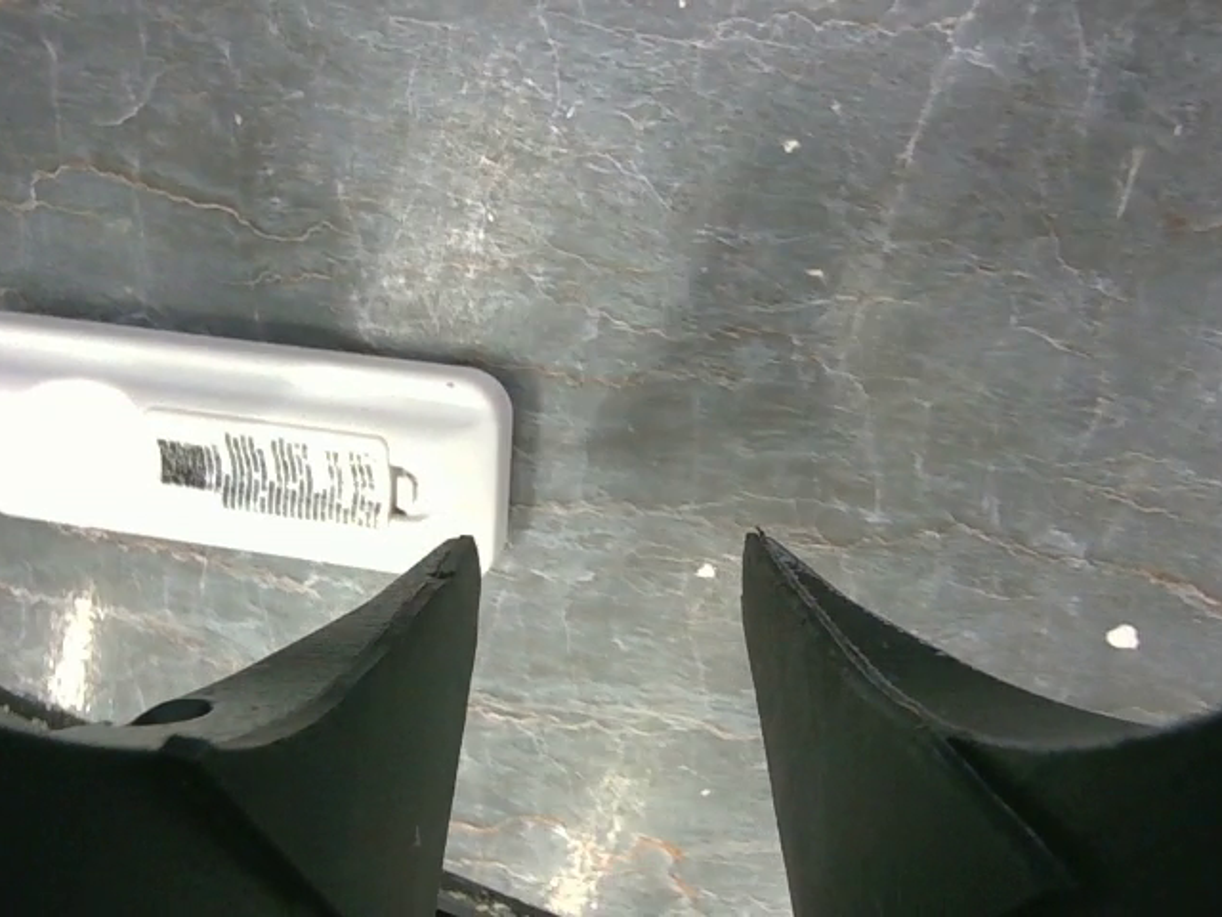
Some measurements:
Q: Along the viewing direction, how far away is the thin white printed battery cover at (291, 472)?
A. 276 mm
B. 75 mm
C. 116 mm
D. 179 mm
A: D.
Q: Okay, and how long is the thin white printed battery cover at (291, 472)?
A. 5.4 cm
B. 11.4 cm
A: A.
